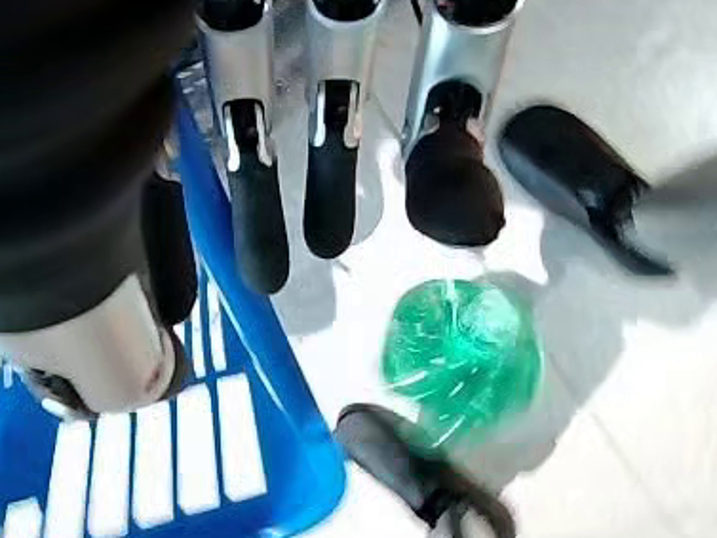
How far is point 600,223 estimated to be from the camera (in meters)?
0.60

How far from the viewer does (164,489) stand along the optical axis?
0.610 feet

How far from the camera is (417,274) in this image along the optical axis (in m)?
0.61

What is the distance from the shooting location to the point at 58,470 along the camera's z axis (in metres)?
0.20

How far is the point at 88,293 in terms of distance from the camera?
80 millimetres

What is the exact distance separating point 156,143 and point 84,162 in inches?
0.41

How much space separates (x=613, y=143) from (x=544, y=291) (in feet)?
0.51

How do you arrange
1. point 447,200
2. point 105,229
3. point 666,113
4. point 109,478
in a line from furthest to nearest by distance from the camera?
point 666,113, point 109,478, point 447,200, point 105,229

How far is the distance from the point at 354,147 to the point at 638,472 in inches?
22.57

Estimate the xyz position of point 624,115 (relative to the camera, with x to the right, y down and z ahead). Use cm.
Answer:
(25.2, -14.8, 65.0)

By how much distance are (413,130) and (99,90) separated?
0.309 feet

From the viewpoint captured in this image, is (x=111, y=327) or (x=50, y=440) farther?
(x=50, y=440)

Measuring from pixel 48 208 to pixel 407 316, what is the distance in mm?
511

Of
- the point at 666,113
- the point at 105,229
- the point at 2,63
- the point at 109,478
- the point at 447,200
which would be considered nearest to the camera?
the point at 2,63

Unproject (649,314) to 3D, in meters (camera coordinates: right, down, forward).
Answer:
(0.274, 0.045, 0.645)

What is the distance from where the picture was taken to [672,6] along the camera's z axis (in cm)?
66.4

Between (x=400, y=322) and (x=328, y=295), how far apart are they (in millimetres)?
85

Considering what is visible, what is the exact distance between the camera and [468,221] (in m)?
0.13

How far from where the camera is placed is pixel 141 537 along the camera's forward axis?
0.18 metres

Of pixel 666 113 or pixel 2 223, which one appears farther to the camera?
pixel 666 113

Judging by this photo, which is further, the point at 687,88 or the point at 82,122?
the point at 687,88

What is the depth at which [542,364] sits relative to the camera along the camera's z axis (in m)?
0.63

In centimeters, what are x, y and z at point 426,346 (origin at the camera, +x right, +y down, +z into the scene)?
(5.9, 7.1, 55.9)
